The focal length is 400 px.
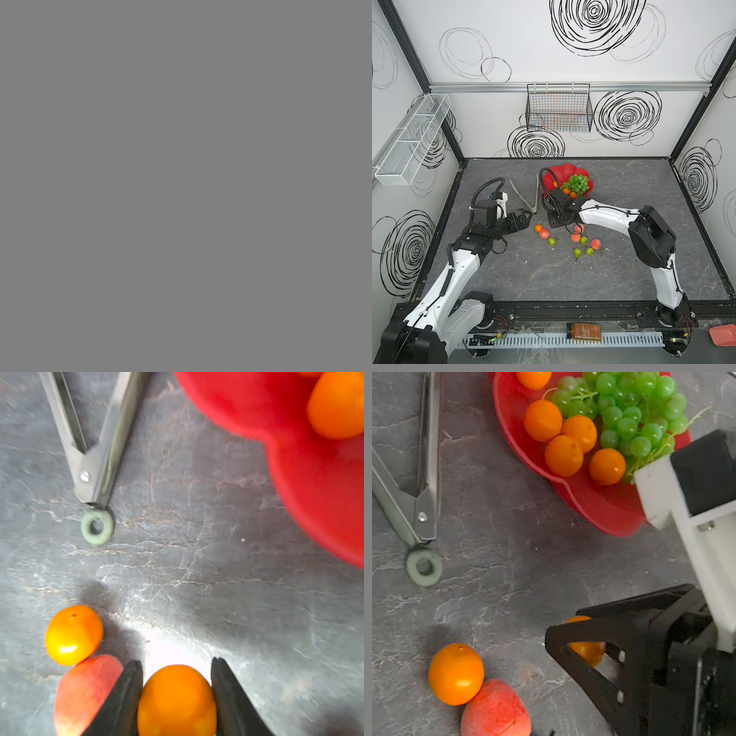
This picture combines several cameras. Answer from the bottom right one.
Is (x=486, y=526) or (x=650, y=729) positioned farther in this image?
(x=486, y=526)

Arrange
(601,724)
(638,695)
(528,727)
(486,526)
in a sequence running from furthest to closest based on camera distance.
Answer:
(601,724) → (486,526) → (528,727) → (638,695)

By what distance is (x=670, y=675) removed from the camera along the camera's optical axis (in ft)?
0.588

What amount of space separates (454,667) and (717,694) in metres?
0.139

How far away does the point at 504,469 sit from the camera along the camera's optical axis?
325 mm

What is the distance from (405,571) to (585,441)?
0.631 ft

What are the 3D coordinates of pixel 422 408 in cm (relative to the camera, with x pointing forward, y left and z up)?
(27.9, 9.5, 9.7)

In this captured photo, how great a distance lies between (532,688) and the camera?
29.3 cm

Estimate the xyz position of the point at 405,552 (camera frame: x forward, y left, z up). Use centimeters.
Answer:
(25.6, 9.8, 0.1)

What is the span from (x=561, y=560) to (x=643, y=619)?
5.79 inches

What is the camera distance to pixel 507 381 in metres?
0.344

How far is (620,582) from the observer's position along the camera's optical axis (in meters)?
0.381

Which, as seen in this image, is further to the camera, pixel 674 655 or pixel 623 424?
pixel 623 424

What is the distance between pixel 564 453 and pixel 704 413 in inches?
13.30

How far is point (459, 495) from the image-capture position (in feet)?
0.960

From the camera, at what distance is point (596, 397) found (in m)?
0.399

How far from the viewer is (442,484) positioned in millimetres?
286

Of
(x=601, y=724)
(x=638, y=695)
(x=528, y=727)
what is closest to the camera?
(x=638, y=695)

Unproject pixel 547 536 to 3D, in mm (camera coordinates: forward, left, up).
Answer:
(337, 7, 13)

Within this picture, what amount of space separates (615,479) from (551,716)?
20.2 cm

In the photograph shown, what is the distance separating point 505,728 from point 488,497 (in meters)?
0.158

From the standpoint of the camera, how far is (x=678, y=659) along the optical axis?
176 mm

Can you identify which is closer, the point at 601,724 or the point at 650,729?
the point at 650,729
